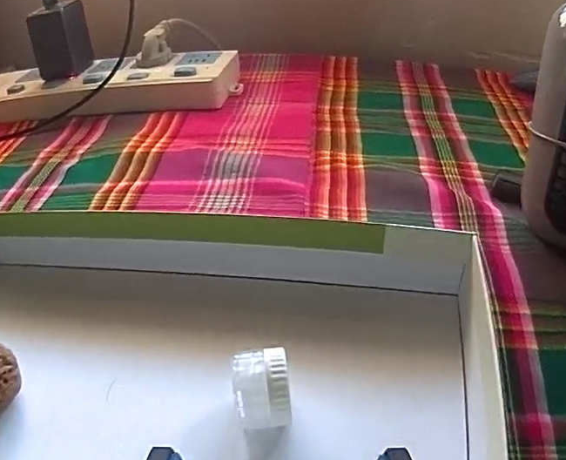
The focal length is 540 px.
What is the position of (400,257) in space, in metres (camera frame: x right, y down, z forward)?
(0.050, 0.011, 0.223)

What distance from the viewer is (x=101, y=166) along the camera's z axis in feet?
1.131

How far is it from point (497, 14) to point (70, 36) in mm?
395

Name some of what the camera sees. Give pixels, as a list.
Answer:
- white tray [479, 371]

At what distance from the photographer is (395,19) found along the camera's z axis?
50.3 centimetres

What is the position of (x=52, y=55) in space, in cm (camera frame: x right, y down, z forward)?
(-19.7, -16.0, 42.3)

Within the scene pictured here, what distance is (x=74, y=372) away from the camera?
0.205m

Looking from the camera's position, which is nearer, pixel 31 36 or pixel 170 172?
pixel 170 172

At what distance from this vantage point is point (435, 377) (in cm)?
19.5

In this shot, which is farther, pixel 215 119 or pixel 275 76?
pixel 275 76

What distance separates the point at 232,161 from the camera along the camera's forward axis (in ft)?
1.107

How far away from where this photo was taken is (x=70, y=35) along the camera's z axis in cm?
42.0

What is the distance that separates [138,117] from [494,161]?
262 mm

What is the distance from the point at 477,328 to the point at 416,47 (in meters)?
0.402

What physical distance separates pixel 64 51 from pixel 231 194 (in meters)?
0.238

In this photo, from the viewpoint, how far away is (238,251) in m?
0.237

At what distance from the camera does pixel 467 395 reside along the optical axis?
185 mm

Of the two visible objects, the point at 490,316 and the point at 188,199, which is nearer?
the point at 490,316
